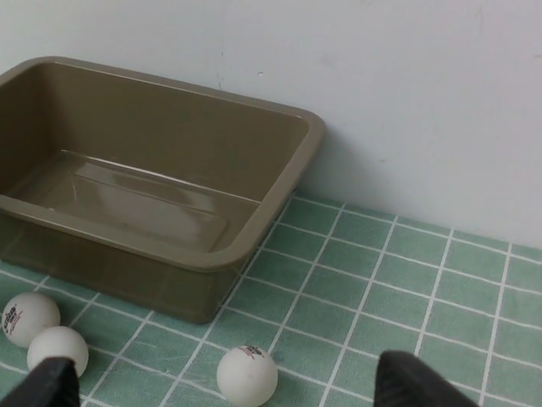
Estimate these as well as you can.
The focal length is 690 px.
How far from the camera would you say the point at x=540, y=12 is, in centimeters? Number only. 52.0
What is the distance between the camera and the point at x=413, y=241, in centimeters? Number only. 63.1
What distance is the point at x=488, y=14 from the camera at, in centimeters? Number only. 53.0
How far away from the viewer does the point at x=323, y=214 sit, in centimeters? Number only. 65.5
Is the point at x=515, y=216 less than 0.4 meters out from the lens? No.
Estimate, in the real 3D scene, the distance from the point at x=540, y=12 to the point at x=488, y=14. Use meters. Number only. 0.034
